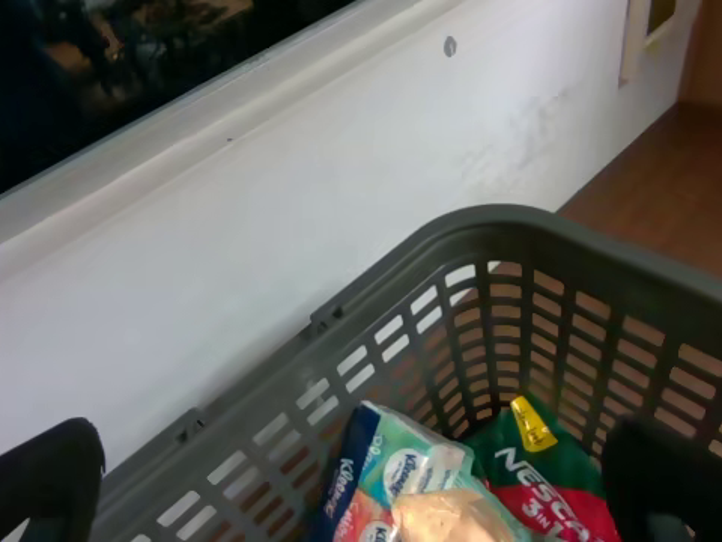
Would a move to the left bring the gripper in line with the yellow tag? Reply YES or NO.

NO.

How far ahead, along the approach direction, is the yellow tag from the gripper fingers?

Around 268 mm to go.

